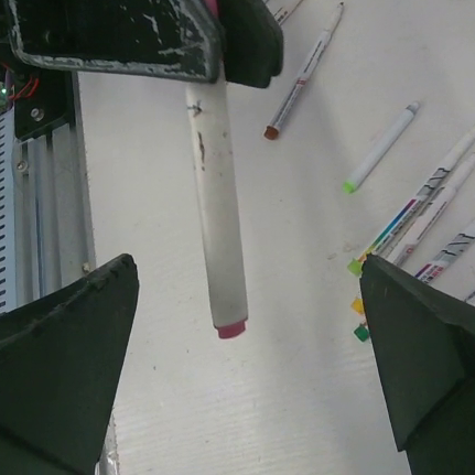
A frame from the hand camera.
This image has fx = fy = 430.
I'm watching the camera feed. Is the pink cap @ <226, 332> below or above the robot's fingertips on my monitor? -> below
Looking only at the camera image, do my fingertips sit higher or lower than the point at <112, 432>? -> higher
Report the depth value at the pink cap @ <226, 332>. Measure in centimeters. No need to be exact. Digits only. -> 15
